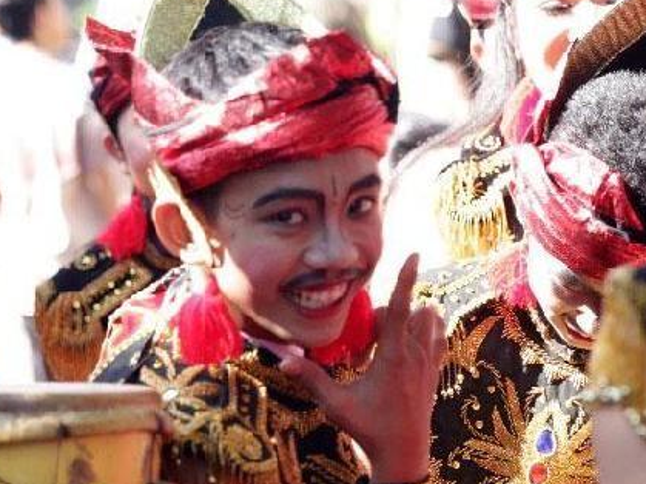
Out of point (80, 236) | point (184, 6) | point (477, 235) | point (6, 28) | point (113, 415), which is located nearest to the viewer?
point (113, 415)

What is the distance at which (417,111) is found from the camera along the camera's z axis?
7.94 m

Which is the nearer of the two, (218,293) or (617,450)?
(617,450)

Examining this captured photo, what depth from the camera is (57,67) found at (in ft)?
33.6

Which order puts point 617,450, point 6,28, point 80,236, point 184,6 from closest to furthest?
point 617,450, point 184,6, point 80,236, point 6,28

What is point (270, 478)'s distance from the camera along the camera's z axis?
3538mm

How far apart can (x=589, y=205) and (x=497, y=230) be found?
2.87 feet

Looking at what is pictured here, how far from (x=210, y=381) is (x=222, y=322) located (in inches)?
4.7

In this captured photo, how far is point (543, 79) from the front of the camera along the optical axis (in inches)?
200

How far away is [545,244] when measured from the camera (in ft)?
13.9

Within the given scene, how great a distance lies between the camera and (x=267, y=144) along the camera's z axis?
362 cm

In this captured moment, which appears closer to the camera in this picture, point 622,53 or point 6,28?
point 622,53

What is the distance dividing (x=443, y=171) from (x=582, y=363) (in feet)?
3.06

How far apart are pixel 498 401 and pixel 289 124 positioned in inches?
43.4

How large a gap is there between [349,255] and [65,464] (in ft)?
2.23

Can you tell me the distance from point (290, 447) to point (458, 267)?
107cm

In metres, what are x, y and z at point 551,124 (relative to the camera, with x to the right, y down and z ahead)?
(0.46, -0.24, 4.43)

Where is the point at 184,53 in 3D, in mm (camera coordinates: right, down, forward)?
(-248, -337, 3946)

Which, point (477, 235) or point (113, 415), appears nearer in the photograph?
point (113, 415)

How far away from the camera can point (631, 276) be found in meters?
2.75

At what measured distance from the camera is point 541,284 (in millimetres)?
4319

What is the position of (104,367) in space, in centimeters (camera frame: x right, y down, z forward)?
(-38, 22, 386)

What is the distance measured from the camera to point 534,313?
446 cm
